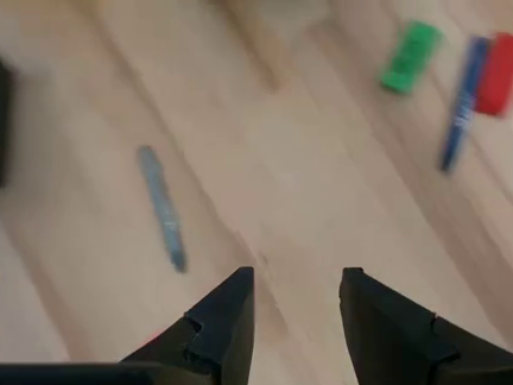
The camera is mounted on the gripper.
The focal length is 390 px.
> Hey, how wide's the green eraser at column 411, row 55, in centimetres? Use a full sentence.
The estimated width of the green eraser at column 411, row 55 is 2.3 cm.
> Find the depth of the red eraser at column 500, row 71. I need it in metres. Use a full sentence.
Looking through the camera, the red eraser at column 500, row 71 is about 0.238 m away.
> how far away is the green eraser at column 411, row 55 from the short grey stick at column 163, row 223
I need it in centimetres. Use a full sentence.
The vector from the short grey stick at column 163, row 223 to the green eraser at column 411, row 55 has a length of 19.5 cm.
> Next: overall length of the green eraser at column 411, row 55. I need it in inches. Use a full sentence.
Judging from the image, the green eraser at column 411, row 55 is about 2.0 in long.
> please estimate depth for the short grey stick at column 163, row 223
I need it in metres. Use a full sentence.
The short grey stick at column 163, row 223 lies at roughly 0.259 m from the camera.
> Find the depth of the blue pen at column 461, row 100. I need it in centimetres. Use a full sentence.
Looking through the camera, the blue pen at column 461, row 100 is about 24.1 cm away.
